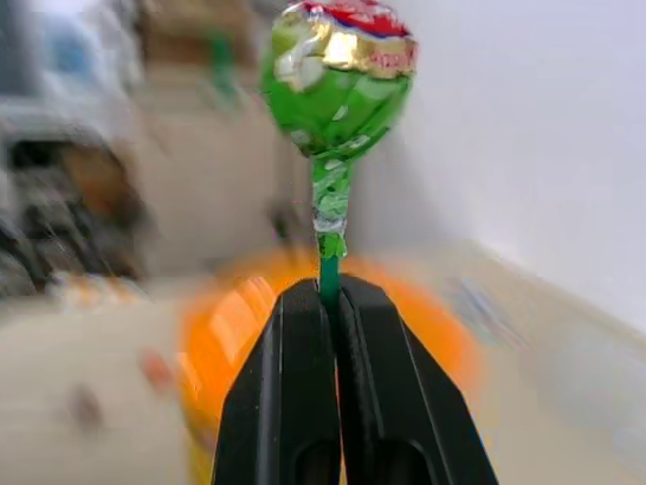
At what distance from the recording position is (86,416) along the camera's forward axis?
41.9cm

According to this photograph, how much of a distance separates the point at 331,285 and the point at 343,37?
1.87 inches

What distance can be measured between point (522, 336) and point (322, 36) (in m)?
0.590

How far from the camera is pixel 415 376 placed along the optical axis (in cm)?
6.7

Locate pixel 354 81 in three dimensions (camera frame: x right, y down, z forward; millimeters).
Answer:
(6, -30, 89)

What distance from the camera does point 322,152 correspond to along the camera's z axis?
0.306 feet

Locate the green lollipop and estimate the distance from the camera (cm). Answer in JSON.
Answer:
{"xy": [338, 75], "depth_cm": 8.9}

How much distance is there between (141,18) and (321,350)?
1039mm

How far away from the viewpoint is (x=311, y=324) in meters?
0.074

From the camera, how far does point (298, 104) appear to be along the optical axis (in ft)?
0.303

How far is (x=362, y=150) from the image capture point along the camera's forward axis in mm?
94

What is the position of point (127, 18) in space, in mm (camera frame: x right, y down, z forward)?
(-401, -459, 947)

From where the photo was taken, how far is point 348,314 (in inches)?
3.16

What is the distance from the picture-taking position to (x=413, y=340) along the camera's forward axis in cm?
7.5
